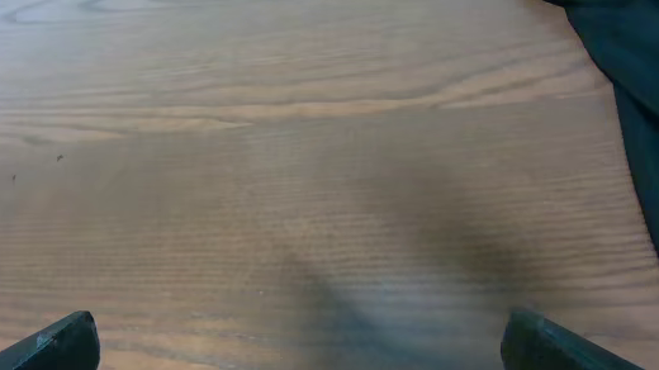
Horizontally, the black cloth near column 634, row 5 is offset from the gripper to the right.
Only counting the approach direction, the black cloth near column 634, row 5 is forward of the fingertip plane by 26 cm.
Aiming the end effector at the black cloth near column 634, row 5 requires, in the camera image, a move up.
